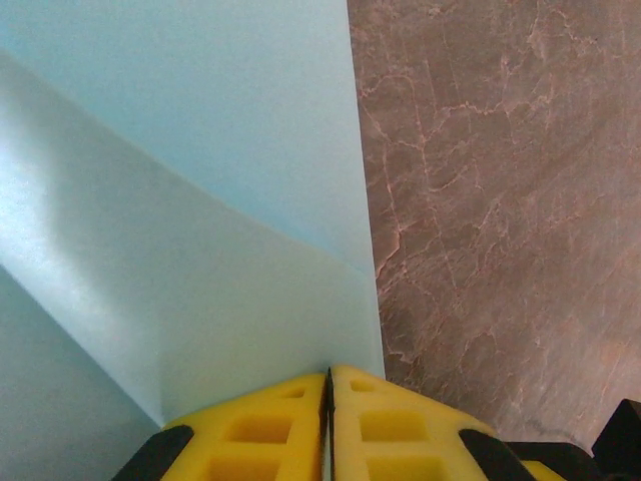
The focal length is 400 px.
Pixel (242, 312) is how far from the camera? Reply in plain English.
In camera coordinates, pixel (242, 312) has a depth of 3.0 inches.
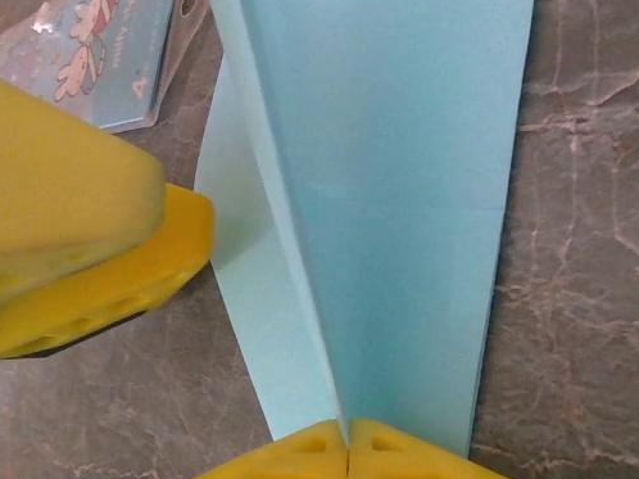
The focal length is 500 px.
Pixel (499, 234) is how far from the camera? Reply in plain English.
In camera coordinates, pixel (499, 234) has a depth of 3.4 inches.
